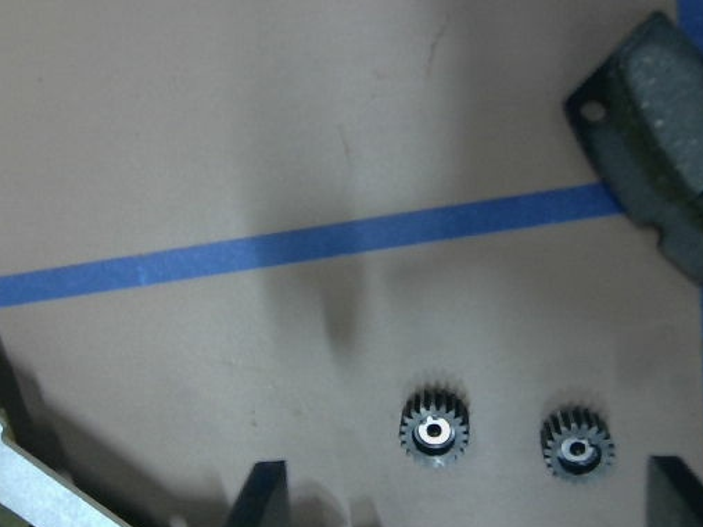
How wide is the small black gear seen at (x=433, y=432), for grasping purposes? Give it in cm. ~2.2 cm
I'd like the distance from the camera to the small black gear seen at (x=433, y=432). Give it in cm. ~20.4 cm
